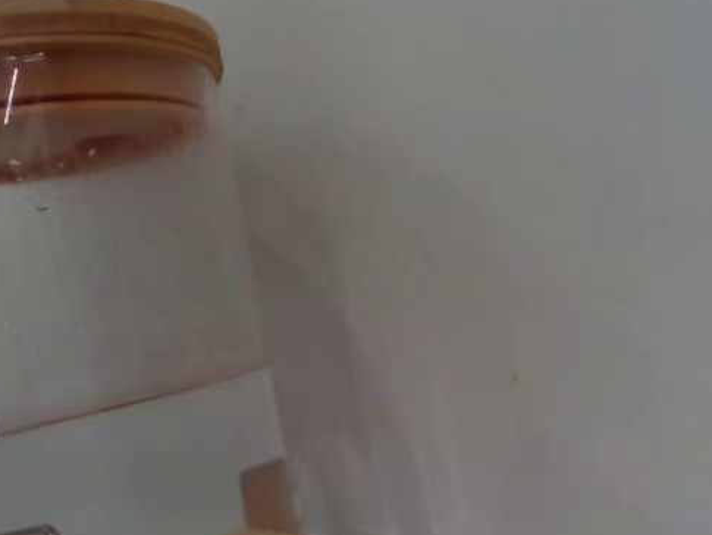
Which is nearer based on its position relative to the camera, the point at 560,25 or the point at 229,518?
the point at 229,518

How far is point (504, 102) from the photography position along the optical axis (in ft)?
1.227

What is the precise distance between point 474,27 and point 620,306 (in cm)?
13.2

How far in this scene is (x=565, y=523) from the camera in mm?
380

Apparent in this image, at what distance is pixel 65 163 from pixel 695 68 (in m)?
0.236

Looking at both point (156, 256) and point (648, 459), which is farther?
point (648, 459)

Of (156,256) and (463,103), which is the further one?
(463,103)

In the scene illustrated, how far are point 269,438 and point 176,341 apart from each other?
53 mm

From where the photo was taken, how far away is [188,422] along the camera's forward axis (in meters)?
0.305

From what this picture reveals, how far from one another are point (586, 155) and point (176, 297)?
17.5cm

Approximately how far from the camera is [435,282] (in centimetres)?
39.3

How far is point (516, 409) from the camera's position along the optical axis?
0.383 m

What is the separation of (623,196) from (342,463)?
0.579 feet

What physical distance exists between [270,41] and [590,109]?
0.151 m

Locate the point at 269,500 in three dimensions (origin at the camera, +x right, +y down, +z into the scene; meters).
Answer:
(-0.031, 0.083, 0.320)

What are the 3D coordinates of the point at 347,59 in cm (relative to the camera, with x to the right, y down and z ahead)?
(-0.4, -9.4, 40.0)

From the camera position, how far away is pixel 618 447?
0.368m

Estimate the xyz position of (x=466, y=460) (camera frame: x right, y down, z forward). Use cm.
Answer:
(4.9, 8.6, 39.4)

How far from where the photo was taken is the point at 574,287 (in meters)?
0.369

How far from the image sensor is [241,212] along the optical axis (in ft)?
1.401

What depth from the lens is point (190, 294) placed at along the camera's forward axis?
0.313 m
